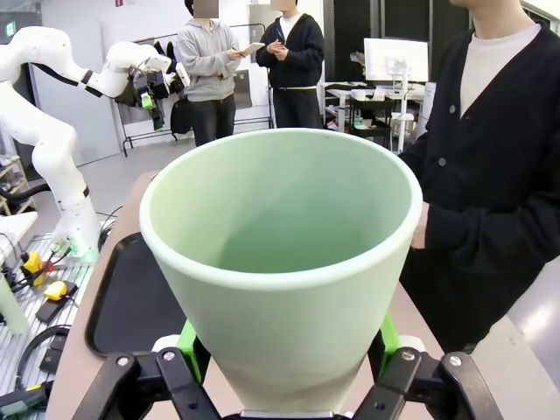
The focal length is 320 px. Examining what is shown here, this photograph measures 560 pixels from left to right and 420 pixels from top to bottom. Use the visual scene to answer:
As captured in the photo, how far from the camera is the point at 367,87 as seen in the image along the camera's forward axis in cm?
316.8

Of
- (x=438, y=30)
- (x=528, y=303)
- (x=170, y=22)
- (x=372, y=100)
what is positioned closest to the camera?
(x=528, y=303)

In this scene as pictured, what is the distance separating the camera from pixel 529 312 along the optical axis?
131.9 cm

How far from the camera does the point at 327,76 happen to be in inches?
156.69

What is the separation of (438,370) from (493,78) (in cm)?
52.6

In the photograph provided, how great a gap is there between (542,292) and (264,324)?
2.106 meters

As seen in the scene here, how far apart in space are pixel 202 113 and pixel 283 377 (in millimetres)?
2355

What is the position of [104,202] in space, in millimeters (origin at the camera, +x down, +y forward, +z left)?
(-173, 2788, 1744)

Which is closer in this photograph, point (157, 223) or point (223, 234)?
point (157, 223)

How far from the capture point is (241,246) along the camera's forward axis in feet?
0.451

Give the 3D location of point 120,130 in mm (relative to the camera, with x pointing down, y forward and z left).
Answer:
(-1248, 3926, 2260)

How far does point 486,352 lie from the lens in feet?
3.907

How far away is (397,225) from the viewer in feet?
0.305

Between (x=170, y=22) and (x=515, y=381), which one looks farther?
(x=170, y=22)

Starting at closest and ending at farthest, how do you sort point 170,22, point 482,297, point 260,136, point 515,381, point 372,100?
point 260,136
point 482,297
point 515,381
point 372,100
point 170,22

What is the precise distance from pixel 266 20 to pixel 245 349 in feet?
14.197

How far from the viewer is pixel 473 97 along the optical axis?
462 millimetres

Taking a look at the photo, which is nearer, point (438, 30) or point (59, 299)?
point (59, 299)

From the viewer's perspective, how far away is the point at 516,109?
0.382m

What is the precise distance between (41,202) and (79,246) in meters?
3.045

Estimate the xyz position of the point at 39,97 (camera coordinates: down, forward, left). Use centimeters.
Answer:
(-167.4, 318.9, 330.8)

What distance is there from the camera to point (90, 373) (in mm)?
382

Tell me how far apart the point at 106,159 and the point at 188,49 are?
2.789 metres
